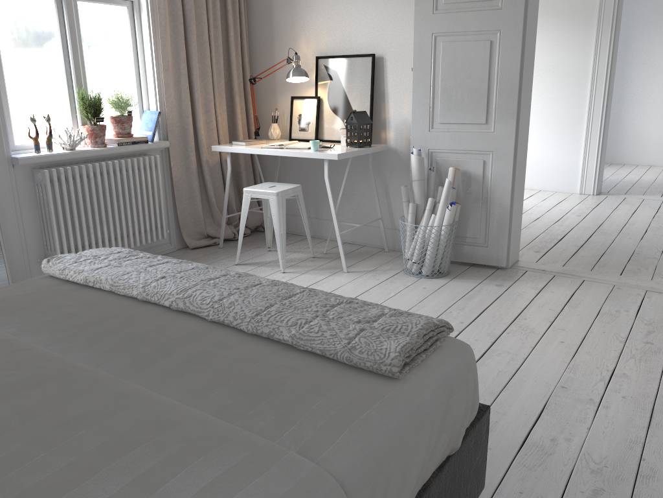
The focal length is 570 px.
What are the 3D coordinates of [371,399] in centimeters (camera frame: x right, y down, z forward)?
(9, 33, 124)

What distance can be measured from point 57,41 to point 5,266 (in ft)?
4.62

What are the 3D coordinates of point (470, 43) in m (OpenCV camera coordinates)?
(0.85, -1.24, 3.51)

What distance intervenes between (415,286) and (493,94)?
1.27 m

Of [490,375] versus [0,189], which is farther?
[0,189]

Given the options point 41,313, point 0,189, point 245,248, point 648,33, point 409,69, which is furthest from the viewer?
point 648,33

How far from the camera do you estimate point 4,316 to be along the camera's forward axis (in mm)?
1692

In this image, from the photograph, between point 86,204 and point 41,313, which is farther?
point 86,204

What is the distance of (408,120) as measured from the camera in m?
3.97

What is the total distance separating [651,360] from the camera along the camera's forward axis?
8.31 feet

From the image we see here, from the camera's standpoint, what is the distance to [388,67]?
3.97 m

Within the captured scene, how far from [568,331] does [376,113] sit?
2045mm

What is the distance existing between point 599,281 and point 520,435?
6.14 feet

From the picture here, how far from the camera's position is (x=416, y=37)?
3640 mm

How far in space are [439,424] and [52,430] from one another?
790 mm

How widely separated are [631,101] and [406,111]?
231 inches

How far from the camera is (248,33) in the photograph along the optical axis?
457cm

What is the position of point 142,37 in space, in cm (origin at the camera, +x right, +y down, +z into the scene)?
(-130, -144, 395)

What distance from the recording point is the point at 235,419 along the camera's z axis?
3.81ft

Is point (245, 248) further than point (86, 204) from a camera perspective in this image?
Yes

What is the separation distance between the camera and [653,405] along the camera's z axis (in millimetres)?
2188

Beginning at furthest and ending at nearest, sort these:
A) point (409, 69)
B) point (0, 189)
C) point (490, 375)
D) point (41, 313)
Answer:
1. point (409, 69)
2. point (0, 189)
3. point (490, 375)
4. point (41, 313)

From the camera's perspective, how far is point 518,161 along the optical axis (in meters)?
3.66
